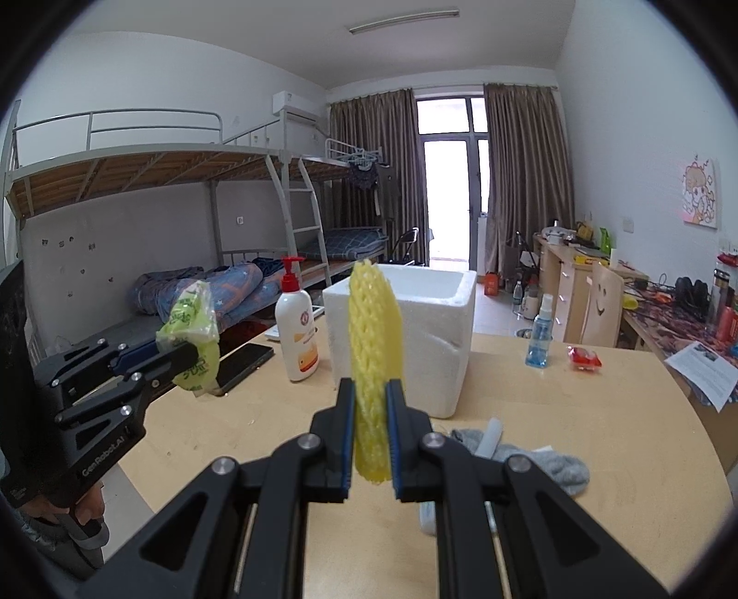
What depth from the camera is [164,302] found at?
142.2 cm

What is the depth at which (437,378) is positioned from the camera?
0.326 meters

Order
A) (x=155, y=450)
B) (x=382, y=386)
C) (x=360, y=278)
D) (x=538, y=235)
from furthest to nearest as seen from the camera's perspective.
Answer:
(x=538, y=235) → (x=155, y=450) → (x=360, y=278) → (x=382, y=386)

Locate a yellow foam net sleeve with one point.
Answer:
(375, 350)

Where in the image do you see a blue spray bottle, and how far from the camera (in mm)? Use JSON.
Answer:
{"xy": [540, 337], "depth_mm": 419}

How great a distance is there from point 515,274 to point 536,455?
314.9 cm

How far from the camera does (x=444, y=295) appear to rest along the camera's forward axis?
0.442 metres

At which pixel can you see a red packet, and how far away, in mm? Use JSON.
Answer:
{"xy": [585, 358], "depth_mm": 392}

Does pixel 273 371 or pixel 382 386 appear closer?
pixel 382 386

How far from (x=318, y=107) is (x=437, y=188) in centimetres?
218.3

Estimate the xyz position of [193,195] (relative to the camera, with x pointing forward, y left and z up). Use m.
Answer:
(2.064, 1.620, 1.091)

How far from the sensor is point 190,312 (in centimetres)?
16.6

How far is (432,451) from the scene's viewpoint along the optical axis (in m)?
0.073

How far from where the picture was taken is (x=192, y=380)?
161 mm

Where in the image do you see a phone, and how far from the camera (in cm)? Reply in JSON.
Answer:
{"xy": [245, 362], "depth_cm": 48.7}

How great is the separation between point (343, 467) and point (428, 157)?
4092 mm

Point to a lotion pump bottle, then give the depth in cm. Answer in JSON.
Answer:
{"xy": [298, 332], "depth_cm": 42.5}

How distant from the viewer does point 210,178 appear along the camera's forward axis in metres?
2.070

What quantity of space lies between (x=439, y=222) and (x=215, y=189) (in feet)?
9.371

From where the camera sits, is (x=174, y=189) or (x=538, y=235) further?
(x=538, y=235)

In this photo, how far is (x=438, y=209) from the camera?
3.634m

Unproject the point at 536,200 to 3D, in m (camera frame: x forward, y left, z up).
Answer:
(2.869, -2.075, 1.419)

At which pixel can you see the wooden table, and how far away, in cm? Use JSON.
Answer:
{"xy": [600, 415], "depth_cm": 29.0}
